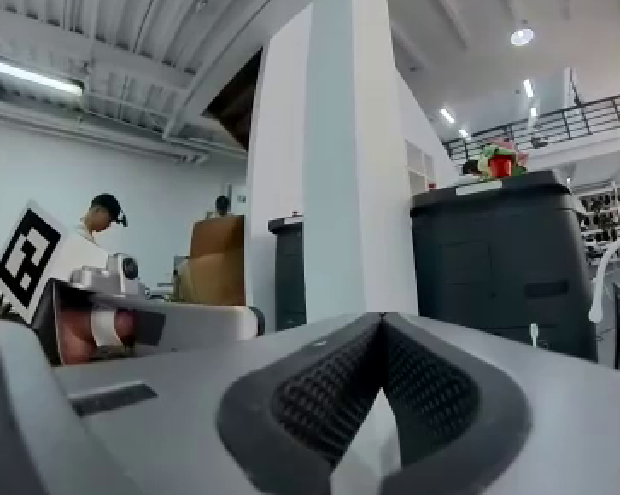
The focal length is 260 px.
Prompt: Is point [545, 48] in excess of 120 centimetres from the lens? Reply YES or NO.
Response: YES

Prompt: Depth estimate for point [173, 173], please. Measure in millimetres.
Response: 3873 millimetres

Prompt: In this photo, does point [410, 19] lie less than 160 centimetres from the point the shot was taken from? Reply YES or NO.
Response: NO

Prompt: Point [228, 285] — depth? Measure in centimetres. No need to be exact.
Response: 162 centimetres

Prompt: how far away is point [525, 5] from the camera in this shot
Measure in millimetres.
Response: 2284 millimetres

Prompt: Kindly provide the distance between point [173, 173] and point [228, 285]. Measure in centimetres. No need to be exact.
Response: 307 centimetres

